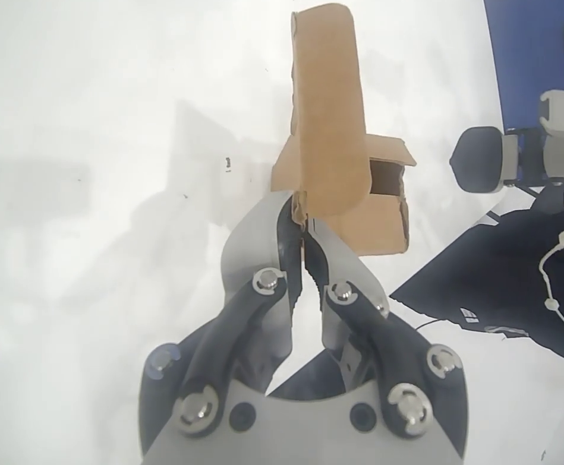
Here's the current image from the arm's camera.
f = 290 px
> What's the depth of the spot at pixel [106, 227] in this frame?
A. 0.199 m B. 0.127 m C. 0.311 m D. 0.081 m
A.
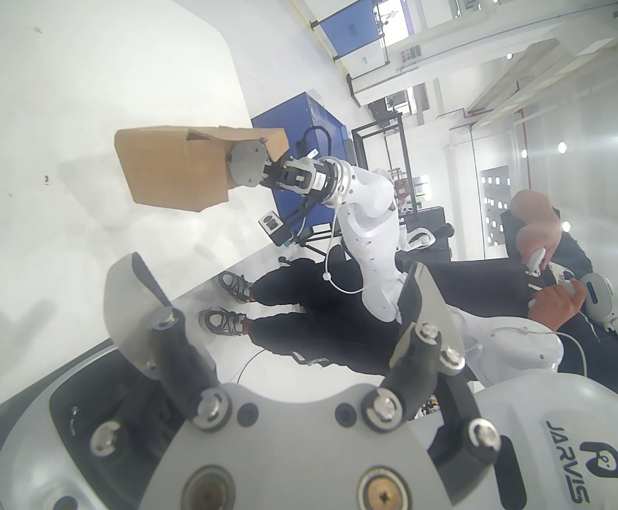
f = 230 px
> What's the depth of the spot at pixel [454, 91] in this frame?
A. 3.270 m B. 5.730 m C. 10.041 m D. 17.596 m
B.
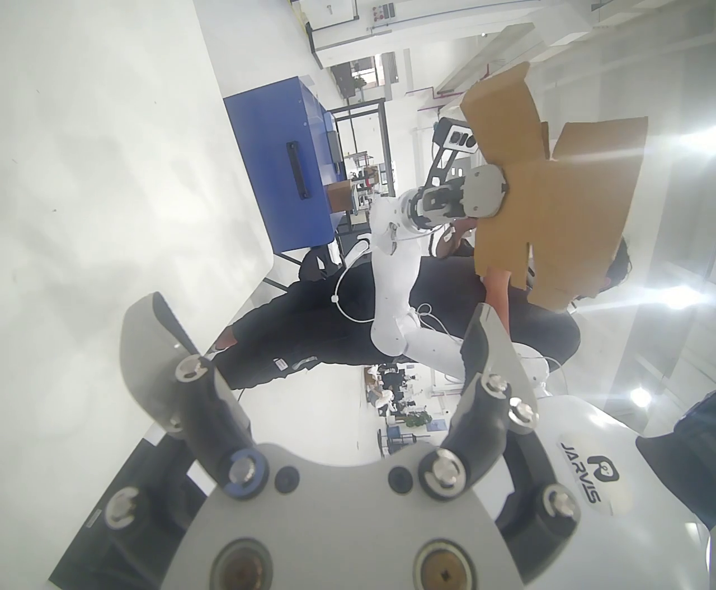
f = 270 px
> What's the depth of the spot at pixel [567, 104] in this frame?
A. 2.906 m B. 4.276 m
B.
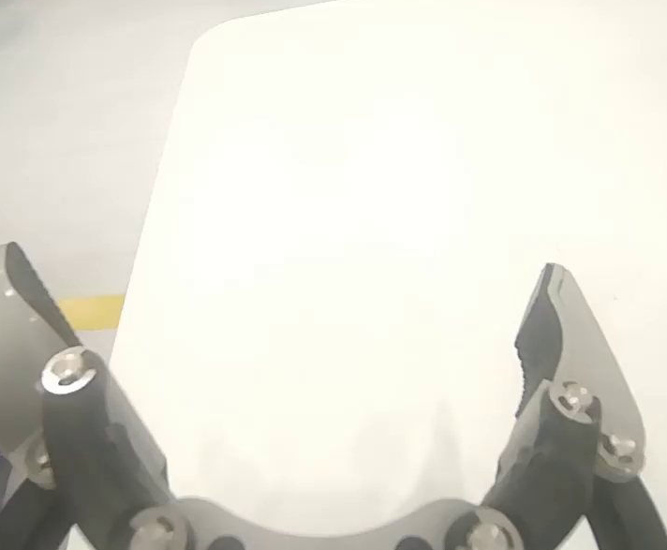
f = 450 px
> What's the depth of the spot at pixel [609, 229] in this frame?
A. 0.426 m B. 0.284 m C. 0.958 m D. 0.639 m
B.
